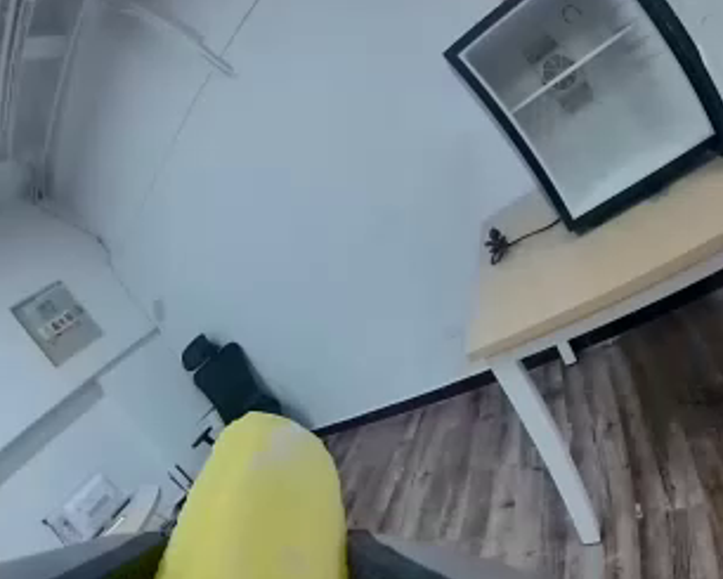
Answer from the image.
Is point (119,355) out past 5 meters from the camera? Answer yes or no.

No.

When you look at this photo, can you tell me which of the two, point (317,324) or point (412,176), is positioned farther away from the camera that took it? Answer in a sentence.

Point (317,324) is farther.

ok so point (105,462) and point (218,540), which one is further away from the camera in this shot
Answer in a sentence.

I'd go with point (105,462).

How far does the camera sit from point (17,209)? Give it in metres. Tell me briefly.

Close to 1.97 meters.

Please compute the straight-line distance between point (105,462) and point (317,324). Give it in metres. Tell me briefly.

roughly 1.61 meters

